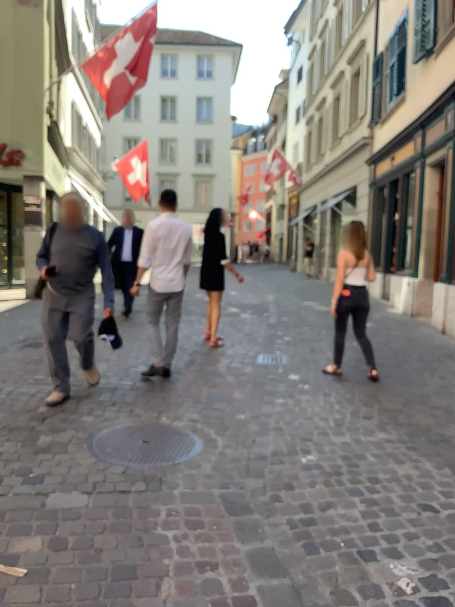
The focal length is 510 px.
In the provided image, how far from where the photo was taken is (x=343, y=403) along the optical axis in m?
4.20

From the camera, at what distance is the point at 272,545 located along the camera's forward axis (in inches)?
88.7

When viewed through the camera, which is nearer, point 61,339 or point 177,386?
point 61,339

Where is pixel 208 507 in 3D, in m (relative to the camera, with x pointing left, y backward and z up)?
(0.10, -2.52, -1.02)

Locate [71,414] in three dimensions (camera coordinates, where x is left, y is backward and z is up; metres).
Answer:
(1.15, -3.71, -0.83)

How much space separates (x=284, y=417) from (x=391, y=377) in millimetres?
1618

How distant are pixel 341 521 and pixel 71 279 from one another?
8.70 ft

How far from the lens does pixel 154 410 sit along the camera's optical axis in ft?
12.9

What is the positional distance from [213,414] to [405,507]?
1.67 meters

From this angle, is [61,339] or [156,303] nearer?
[61,339]

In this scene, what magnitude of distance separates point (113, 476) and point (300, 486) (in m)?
1.03

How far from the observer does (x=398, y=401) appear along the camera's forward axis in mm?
4285

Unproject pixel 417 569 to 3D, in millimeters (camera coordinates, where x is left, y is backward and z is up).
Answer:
(-778, -2098, -1102)

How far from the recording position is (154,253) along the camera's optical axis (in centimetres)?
472

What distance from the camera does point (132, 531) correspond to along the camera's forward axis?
2.28 m

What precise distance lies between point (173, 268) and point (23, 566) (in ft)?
9.97

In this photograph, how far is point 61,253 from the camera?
156 inches

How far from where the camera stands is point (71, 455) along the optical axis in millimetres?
3035

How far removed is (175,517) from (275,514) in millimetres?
487

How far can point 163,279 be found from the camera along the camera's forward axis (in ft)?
15.5
